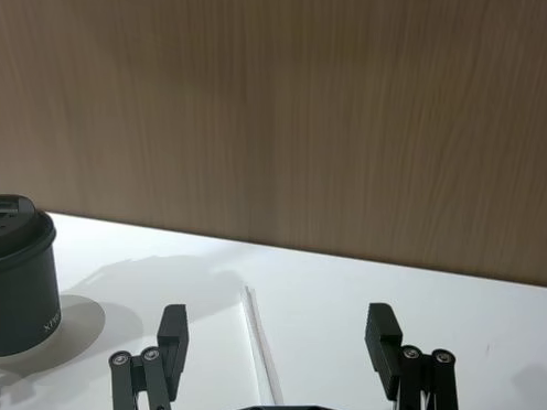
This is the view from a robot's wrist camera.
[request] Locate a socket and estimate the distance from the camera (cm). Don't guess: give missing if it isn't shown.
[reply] missing
